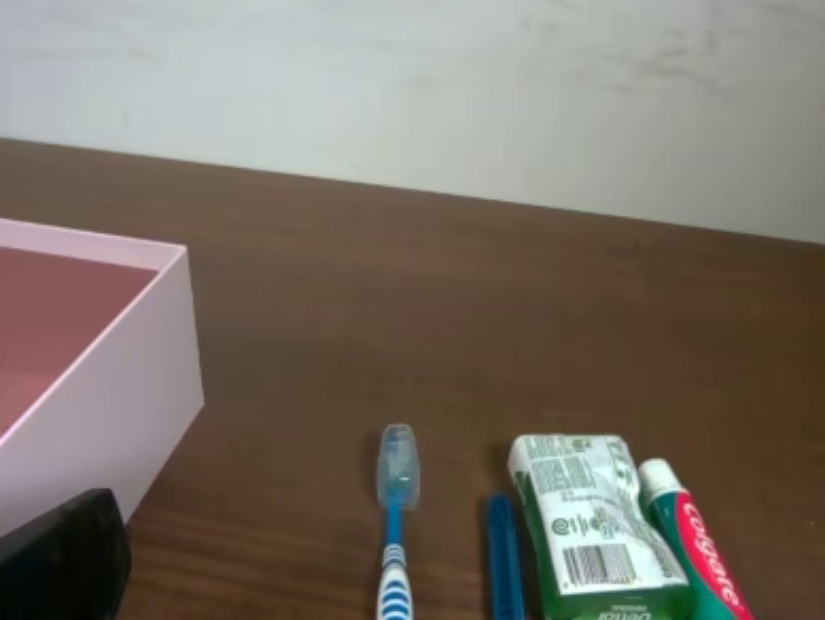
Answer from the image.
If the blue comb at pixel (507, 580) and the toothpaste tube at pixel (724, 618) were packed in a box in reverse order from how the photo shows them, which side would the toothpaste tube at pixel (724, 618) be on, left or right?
left

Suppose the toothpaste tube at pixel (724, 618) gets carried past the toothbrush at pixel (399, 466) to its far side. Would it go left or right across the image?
left

